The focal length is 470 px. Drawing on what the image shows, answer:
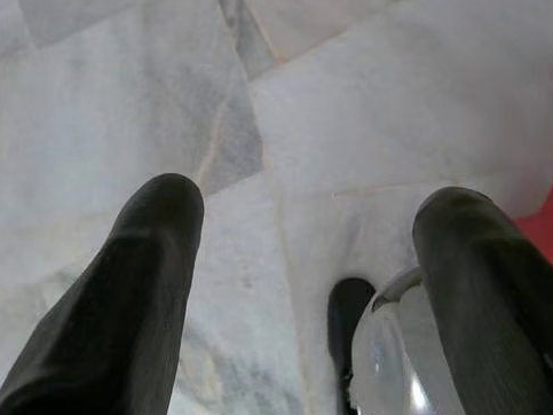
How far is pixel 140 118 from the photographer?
2.221ft

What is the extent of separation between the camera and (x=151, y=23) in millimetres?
691

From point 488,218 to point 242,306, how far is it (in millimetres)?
568

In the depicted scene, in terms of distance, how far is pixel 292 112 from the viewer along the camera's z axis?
655 mm

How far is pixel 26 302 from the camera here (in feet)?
2.18

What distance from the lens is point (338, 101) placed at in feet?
2.14

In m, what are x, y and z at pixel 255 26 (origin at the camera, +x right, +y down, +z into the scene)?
(-0.031, -0.264, 0.674)

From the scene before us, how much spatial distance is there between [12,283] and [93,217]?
0.15 meters

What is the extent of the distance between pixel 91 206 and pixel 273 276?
0.927ft

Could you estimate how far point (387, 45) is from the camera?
653 mm

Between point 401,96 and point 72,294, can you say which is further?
point 401,96

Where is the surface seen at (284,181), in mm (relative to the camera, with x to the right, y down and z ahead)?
(10, -35, 646)

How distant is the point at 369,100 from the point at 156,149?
31.2cm

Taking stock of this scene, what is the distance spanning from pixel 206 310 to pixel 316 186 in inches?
8.85

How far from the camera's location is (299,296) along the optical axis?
2.053ft

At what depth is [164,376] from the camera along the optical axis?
0.243 feet

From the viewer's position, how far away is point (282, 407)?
610 mm

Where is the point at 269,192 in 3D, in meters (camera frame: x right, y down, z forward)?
(-0.010, -0.021, 0.646)

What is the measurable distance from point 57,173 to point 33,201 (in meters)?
0.05
